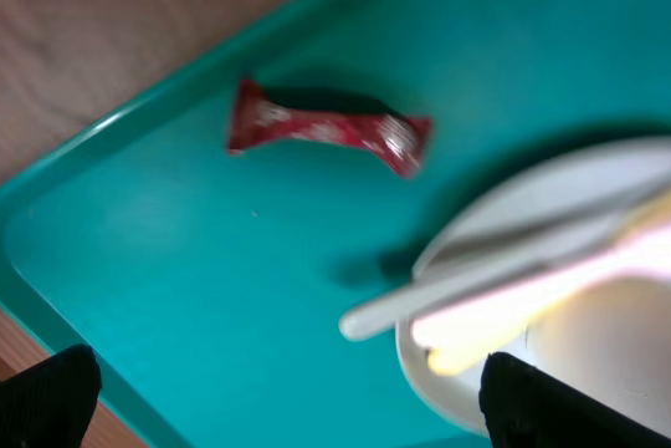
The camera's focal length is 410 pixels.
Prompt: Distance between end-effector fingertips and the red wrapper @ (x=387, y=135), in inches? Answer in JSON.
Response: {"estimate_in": 4.1}

